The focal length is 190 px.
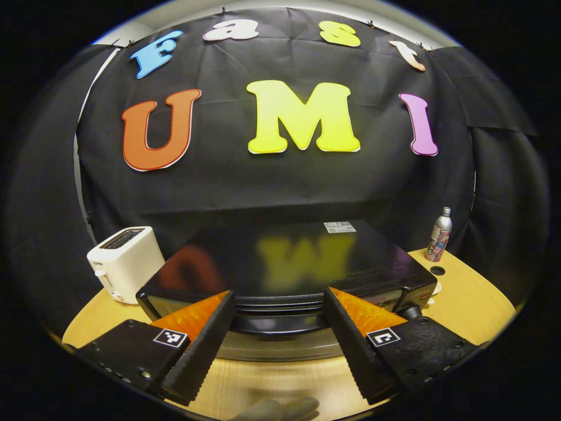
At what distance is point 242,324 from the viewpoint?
122mm

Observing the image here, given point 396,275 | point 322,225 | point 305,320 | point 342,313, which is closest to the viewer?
point 342,313

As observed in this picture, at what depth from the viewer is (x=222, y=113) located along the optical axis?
45.0cm

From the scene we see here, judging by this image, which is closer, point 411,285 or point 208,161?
point 411,285

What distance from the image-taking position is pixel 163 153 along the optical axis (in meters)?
0.445

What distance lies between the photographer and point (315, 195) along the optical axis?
1.650 ft

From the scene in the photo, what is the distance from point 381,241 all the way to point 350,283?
0.103 m

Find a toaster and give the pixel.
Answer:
(124, 263)

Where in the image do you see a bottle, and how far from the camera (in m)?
(440,235), 0.365 m

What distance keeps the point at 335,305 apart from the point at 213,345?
0.278 feet

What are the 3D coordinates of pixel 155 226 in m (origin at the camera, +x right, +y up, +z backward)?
(-0.380, -0.053, -0.473)

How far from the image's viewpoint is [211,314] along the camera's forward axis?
0.316 ft

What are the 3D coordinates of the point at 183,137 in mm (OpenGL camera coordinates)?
(-279, 239, -448)

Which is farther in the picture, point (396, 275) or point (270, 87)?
point (270, 87)

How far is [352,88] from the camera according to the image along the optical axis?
45.6cm

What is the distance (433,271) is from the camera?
346 millimetres

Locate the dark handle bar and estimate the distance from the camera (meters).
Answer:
(277, 323), 0.123 meters

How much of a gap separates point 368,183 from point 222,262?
48.0 cm

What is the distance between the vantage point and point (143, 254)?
33.7cm

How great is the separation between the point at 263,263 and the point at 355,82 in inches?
26.30

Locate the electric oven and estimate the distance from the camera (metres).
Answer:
(289,269), 0.180 metres
